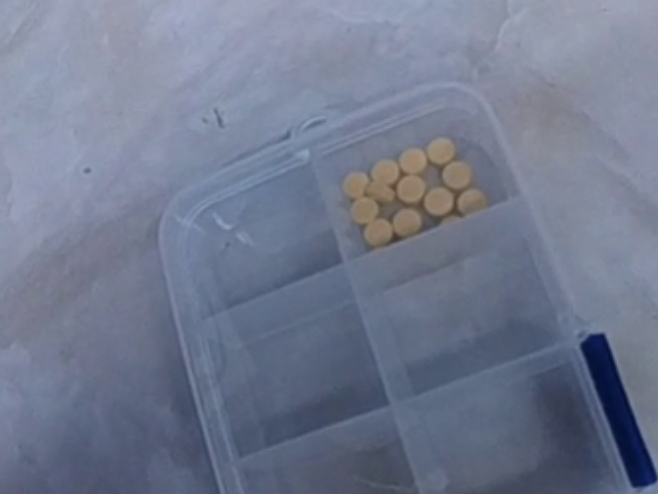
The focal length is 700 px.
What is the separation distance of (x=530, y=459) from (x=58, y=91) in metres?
0.15

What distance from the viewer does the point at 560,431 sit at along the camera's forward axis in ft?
0.38

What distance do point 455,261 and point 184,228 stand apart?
60 mm

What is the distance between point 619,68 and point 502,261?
0.160 feet

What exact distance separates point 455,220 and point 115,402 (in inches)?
3.22

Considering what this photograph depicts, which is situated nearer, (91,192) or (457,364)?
(457,364)

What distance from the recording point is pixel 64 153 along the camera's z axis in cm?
17.1

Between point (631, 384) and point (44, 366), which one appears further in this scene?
point (44, 366)

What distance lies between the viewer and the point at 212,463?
135 mm

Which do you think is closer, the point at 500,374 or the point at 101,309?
the point at 500,374

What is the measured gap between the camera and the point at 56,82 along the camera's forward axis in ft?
0.59

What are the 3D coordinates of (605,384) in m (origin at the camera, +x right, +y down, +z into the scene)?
(0.047, 0.023, 0.110)

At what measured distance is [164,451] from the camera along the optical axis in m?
0.14

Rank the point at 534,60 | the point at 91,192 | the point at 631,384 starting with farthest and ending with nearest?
the point at 91,192 > the point at 534,60 > the point at 631,384

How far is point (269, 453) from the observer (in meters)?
0.13

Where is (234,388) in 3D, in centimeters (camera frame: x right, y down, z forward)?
(-1.9, 2.8, 13.8)

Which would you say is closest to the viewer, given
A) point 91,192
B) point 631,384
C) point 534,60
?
point 631,384

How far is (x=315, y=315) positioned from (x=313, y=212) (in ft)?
0.07

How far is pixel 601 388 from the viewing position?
4.33 inches

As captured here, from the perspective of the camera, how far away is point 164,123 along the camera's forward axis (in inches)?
6.43

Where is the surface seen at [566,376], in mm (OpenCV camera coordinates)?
(42, 23, 119)

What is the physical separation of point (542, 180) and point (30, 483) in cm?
13.1

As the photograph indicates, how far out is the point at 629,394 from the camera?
0.11 m
